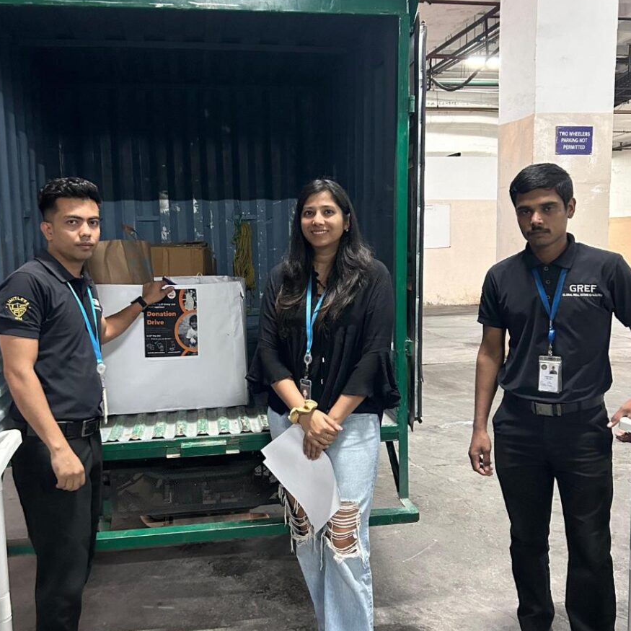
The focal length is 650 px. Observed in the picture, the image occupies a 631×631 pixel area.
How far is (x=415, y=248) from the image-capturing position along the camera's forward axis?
8.08ft

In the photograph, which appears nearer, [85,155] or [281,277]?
[281,277]

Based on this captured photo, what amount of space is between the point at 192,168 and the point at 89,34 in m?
1.08

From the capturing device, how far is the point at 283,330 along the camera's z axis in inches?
85.5

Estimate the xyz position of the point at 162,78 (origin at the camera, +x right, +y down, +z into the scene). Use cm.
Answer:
(-90, -139, 383)

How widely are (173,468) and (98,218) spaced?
1.04 meters

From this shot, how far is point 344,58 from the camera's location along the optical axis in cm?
347

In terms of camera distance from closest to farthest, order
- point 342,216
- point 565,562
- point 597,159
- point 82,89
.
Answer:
point 342,216 < point 565,562 < point 82,89 < point 597,159

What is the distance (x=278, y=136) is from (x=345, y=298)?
2297mm

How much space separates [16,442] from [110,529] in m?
1.09

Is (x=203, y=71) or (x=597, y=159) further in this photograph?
(x=597, y=159)

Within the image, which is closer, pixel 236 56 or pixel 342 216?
pixel 342 216

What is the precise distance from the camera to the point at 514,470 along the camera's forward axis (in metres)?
2.27

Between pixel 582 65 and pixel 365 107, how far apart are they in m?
4.23

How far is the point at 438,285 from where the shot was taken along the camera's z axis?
14110 millimetres

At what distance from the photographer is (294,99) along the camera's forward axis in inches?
161

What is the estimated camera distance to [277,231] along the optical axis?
4.13 meters

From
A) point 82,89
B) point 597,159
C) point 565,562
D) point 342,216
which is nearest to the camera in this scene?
point 342,216

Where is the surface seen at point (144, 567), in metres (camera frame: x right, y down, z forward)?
(-0.87, 1.28, 3.28)

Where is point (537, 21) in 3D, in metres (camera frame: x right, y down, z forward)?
(2.16, -2.85, 6.29)

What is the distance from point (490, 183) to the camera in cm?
1408

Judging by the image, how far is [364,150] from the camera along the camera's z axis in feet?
10.6

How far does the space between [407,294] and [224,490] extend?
3.55 ft
